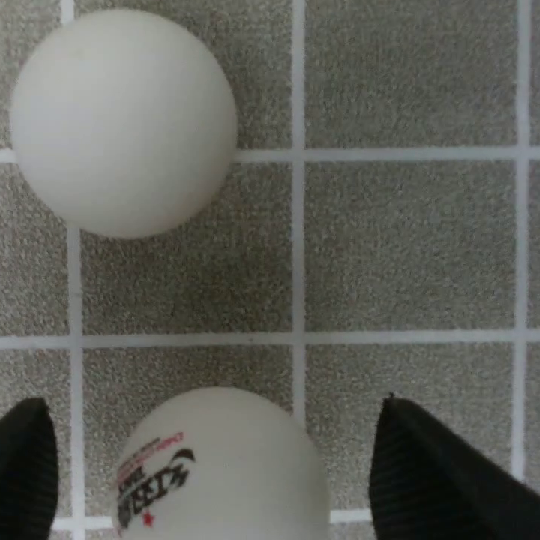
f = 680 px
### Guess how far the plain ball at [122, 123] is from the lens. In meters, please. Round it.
About 0.11 m

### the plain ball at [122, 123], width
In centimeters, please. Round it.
About 4 cm

